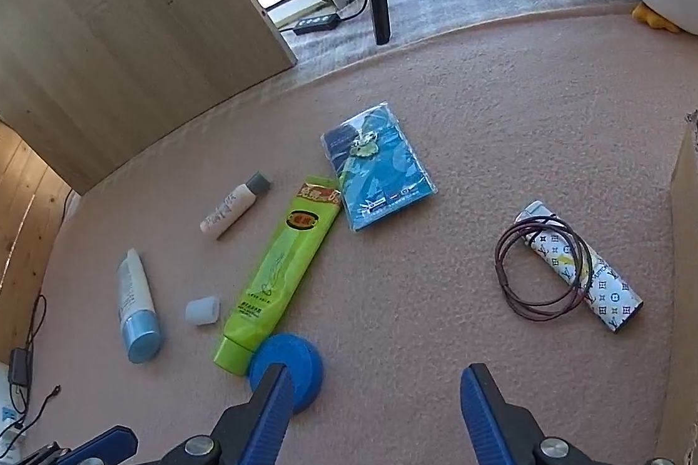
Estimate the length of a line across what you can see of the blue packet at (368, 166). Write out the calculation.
Real size ≈ 5.6 cm
Opposite edges: (339, 181), (410, 146)
Apparent size = sqrt((410 - 339)^2 + (181 - 146)^2) = 79 px
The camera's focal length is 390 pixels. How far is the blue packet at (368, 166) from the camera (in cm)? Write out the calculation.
Distance from the camera = focal length * real size / apparent size = 390 * 5.6 / 79 = 27.6 cm
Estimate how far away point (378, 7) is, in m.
0.31
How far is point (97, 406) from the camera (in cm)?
32.6
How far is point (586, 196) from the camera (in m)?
0.20
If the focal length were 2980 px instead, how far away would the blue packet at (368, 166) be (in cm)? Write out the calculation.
Distance from the camera = focal length * real size / apparent size = 2980 * 5.6 / 79 = 211.2 cm
